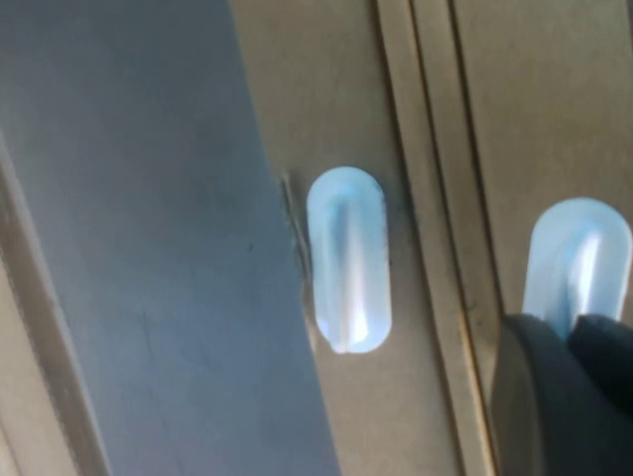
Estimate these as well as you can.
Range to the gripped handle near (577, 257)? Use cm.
12.1 centimetres
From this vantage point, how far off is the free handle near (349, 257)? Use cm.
14.1 centimetres
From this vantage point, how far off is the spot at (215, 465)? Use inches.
7.1 inches
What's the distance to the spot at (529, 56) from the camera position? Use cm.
12.4 centimetres
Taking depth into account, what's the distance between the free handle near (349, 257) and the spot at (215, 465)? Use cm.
7.7 centimetres
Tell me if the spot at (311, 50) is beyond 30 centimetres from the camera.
No
